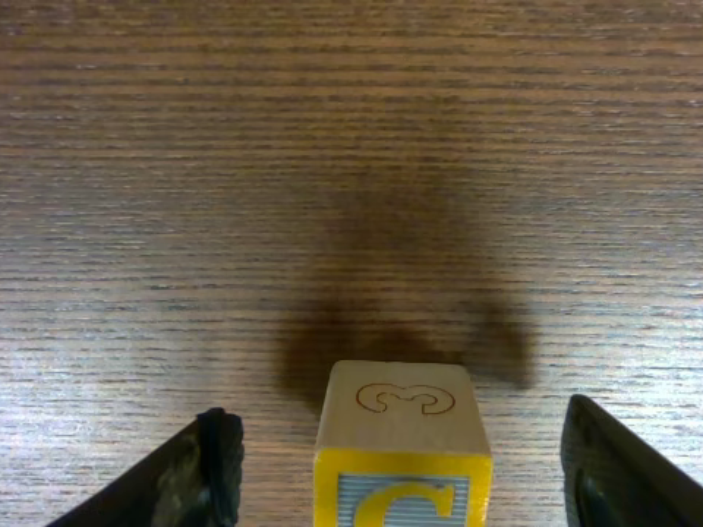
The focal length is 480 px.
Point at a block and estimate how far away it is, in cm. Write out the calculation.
Location: (403, 458)
Edges: (317, 443), (486, 443)
Size in the image = 486 - 317 = 169 px
Real size: about 2.9 cm
Distance = focal length * real size / size in the image = 480 * 2.9 / 169 = 8.2 cm
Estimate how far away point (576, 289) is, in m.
0.100
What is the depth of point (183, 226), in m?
0.098
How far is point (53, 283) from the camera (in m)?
0.101
